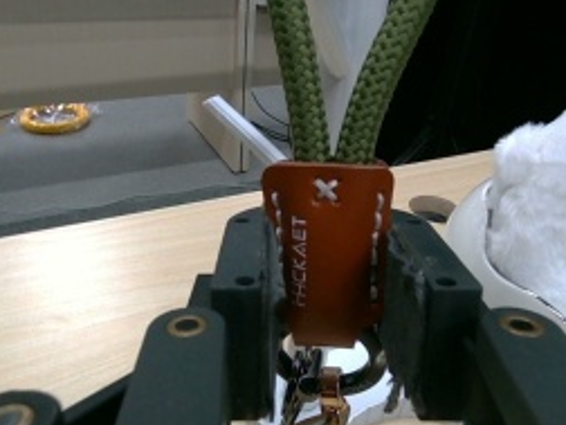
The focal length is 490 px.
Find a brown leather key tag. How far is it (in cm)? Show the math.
Pixel: (326, 196)
Edges: (327, 165), (327, 345)
Size in the image = 345 - 165 = 180 px
True size ≈ 3.6 cm
Distance = focal length × true size / size in the image = 490 × 3.6 / 180 = 9.8 cm
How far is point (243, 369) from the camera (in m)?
0.079
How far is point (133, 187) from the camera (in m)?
1.761
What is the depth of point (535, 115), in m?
1.225
